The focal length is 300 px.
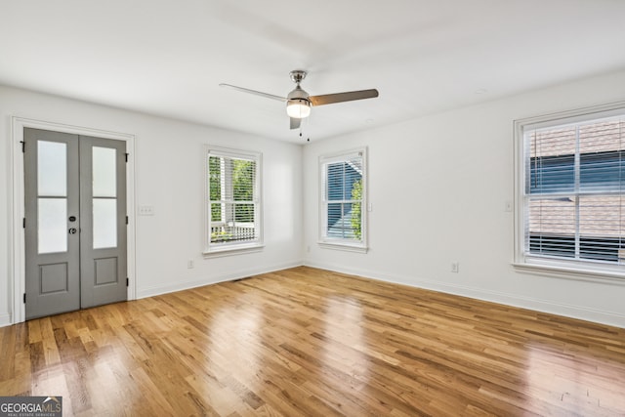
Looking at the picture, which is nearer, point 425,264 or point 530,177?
point 530,177

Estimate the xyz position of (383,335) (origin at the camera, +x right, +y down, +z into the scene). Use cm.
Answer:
(69, 124, 297)

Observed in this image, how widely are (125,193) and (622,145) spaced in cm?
594

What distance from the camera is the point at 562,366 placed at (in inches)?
93.4

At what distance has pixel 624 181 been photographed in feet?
10.4

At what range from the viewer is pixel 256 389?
2.12m

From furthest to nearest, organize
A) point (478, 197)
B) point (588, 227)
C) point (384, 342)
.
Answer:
point (478, 197) > point (588, 227) > point (384, 342)

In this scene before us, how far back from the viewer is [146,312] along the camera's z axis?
372 centimetres

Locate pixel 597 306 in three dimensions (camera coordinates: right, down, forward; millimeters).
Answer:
(3053, 1047, 3248)

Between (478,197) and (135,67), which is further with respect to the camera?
(478,197)

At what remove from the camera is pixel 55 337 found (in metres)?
2.99

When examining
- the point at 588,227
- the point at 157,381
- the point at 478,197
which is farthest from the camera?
the point at 478,197

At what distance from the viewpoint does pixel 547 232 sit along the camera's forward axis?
3637mm

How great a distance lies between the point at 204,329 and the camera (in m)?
3.16

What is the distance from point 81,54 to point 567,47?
4.25m

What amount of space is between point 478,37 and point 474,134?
1876mm

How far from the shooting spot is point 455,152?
4.29m

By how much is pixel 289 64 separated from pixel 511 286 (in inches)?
146

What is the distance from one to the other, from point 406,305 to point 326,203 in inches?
109

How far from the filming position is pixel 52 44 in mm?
2510

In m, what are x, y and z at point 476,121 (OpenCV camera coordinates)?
(2.20, -1.17, 4.07)

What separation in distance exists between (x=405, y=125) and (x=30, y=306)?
547cm

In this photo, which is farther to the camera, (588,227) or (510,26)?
(588,227)
